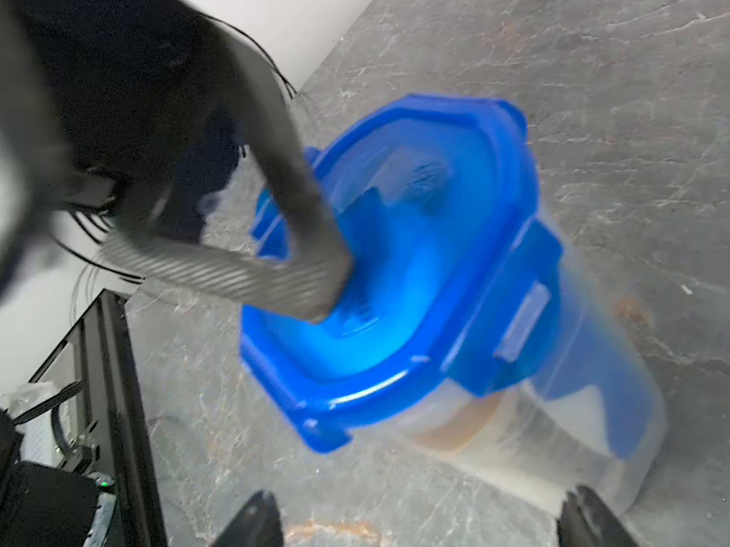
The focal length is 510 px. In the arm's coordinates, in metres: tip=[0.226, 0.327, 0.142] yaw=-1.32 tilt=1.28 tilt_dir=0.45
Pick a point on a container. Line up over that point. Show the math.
Container: at (469, 352)
Where the gripper would land: (425, 513)
Error right in the image ≈ 0.016 m
Error up in the image ≈ 0.023 m
Image right, in the arm's axes = (cos(yaw), sin(yaw)) = (cos(-1.32), sin(-1.32)) = (0.248, -0.969)
Image up, in the arm's axes = (-sin(yaw), cos(yaw)) = (0.969, 0.248)
Move = error right × image right + error up × image up = 0.016 × (0.248, -0.969) + 0.023 × (0.969, 0.248) = (0.026, -0.010) m
Goal = tip + move = (0.226, 0.327) + (0.026, -0.010) = (0.252, 0.317) m
Distance to move = √(0.026² + (-0.010)²) = 0.028 m
Lined up before the move (within 0.02 m)? 0.028 ≥ 0.02, so no
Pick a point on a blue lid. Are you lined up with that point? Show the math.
Blue lid: at (429, 175)
Where the gripper would land: (425, 513)
Error right in the image ≈ 0.014 m
Error up in the image ≈ 0.062 m
Image right, in the arm's axes = (cos(yaw), sin(yaw)) = (cos(-1.32), sin(-1.32)) = (0.248, -0.969)
Image up, in the arm's axes = (-sin(yaw), cos(yaw)) = (0.969, 0.248)
Move = error right × image right + error up × image up = 0.014 × (0.248, -0.969) + 0.062 × (0.969, 0.248) = (0.064, 0.002) m
Goal = tip + move = (0.226, 0.327) + (0.064, 0.002) = (0.290, 0.329) m
Distance to move = √(0.064² + 0.002²) = 0.064 m
Lined up (within 0.02 m)? 0.064 ≥ 0.02, so no
